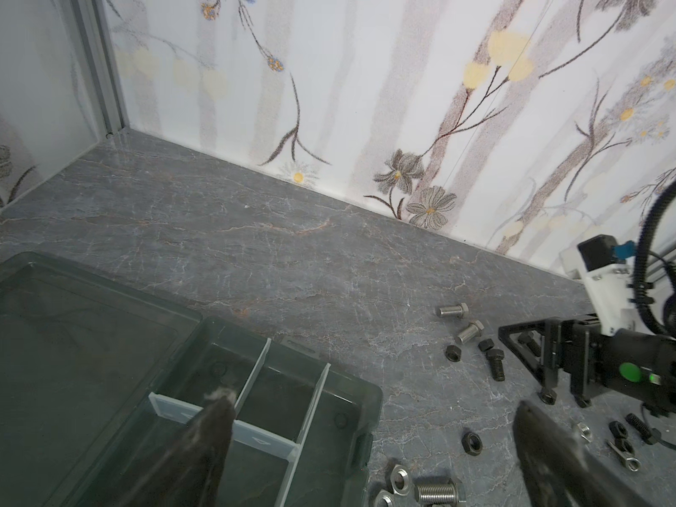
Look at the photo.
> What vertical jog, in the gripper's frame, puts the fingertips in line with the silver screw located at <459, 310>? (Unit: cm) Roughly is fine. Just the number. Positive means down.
20
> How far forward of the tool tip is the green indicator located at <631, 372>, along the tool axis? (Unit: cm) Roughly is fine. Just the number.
11
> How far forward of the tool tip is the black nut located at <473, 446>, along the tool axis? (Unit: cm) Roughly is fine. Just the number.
15
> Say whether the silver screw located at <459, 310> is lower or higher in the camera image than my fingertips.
higher
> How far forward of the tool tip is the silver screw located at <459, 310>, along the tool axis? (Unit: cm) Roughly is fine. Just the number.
31
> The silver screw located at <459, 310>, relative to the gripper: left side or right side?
right
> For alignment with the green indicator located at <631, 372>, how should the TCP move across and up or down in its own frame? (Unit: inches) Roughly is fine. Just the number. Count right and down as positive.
(9, 5)
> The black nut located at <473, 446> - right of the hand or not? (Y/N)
Y
